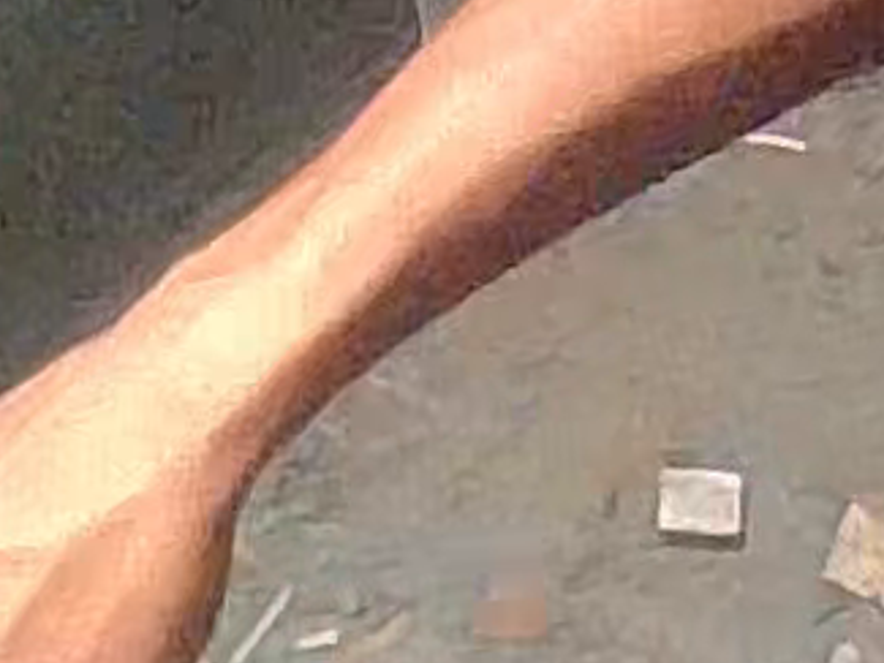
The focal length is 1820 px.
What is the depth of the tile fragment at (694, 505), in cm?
156.9
